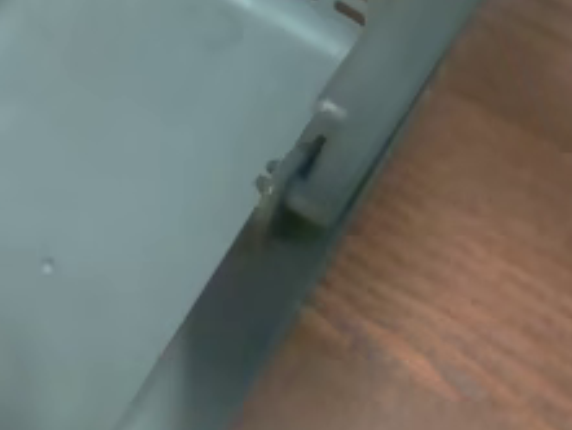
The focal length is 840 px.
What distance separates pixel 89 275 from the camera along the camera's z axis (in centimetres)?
43.4

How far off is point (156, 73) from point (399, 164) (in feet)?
0.456

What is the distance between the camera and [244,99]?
443 millimetres

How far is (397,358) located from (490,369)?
46 millimetres

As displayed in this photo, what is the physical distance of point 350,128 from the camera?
158 millimetres

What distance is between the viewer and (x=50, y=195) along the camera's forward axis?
44.4 cm

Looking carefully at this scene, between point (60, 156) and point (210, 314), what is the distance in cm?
31.1

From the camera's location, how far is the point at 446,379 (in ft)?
1.372

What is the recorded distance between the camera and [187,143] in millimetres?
442

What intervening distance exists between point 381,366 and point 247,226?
0.281 meters

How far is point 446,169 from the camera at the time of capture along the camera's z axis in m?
0.443

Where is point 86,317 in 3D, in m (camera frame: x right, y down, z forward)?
(-0.098, 0.049, 0.430)

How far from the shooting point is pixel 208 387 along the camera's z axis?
0.159 meters

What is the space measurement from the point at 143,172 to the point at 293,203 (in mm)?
296

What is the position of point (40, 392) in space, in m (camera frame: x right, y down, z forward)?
(-0.119, 0.085, 0.426)

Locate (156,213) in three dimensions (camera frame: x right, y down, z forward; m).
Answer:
(-0.065, -0.002, 0.437)

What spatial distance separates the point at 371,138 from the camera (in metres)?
0.158
